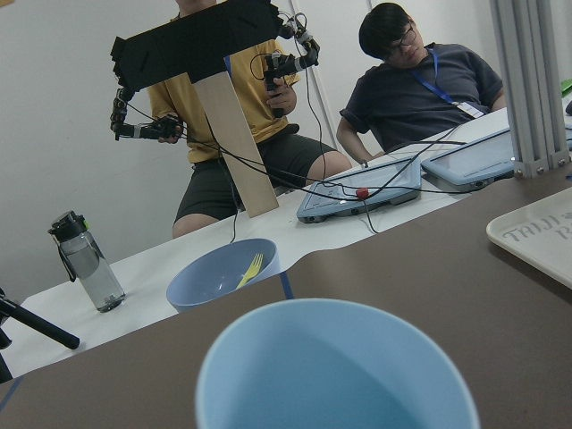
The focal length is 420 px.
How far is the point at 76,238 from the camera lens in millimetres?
884

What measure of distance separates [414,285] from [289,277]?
175mm

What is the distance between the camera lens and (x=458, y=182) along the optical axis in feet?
2.71

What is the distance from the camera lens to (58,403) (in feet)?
1.60

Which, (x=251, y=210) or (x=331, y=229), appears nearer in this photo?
(x=331, y=229)

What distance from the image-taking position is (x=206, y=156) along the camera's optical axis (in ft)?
5.05

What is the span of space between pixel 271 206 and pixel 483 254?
76.0 centimetres

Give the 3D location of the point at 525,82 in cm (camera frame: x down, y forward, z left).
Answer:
(-17.3, 53.4, -30.7)

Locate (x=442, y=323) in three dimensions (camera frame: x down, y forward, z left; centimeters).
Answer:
(9.9, 38.8, -14.6)

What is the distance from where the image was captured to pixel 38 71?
6.824ft

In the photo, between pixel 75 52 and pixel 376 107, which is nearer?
pixel 376 107

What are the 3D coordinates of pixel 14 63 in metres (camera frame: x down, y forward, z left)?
(-0.759, 2.049, 1.348)

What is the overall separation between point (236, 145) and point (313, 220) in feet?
1.02

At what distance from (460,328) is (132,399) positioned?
0.34m

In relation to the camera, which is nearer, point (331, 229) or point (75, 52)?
point (331, 229)

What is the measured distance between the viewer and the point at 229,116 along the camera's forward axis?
3.568ft

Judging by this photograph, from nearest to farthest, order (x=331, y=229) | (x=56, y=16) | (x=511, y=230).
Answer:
(x=511, y=230), (x=331, y=229), (x=56, y=16)

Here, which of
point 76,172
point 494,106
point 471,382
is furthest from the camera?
point 76,172

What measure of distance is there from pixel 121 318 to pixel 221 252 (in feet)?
0.94

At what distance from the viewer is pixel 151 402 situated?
1.418 feet

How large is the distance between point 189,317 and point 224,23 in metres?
0.75

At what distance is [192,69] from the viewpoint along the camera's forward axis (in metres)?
1.04

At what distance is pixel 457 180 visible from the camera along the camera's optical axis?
833mm
